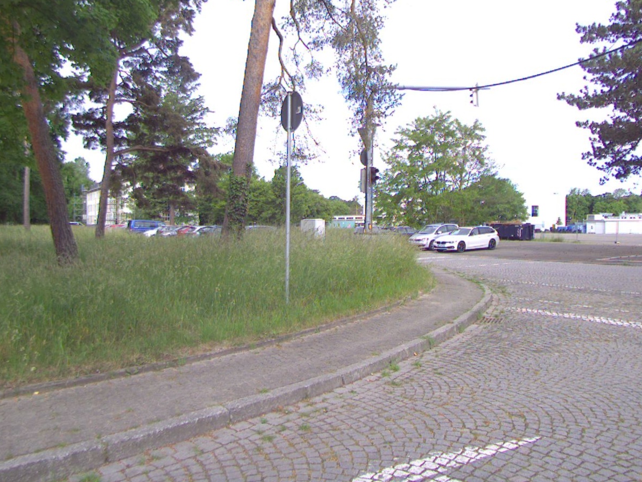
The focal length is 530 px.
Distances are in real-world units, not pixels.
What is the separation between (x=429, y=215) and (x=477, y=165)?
20.2 feet

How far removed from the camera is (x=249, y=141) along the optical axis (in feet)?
46.3

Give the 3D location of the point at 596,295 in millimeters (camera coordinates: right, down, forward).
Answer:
(5908, 1118, 11704)

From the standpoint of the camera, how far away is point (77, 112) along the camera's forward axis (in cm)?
2893

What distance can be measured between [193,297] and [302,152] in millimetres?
10096

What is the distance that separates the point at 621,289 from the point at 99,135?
27578 mm

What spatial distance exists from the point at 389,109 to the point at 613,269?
29.1 ft

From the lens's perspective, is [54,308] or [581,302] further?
[581,302]

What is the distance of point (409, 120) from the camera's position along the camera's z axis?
44.1 m

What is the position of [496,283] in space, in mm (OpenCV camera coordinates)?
(4629, 1084, 14267)

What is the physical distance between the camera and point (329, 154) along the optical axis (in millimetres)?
15852

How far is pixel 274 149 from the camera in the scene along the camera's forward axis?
16329 millimetres

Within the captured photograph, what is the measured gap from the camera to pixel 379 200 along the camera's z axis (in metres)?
41.4

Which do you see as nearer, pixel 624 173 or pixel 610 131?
pixel 610 131

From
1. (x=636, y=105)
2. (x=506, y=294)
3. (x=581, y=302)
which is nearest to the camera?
(x=581, y=302)

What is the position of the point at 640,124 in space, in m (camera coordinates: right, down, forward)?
(15.35, -5.38, 25.99)

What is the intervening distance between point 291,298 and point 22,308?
3.67m

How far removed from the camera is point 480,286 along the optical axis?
41.3 feet

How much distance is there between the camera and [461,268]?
60.5 feet

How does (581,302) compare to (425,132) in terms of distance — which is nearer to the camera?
(581,302)

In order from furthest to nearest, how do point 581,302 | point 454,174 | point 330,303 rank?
point 454,174 → point 581,302 → point 330,303

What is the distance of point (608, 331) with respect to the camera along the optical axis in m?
7.80

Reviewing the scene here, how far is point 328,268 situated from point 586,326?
13.2 ft
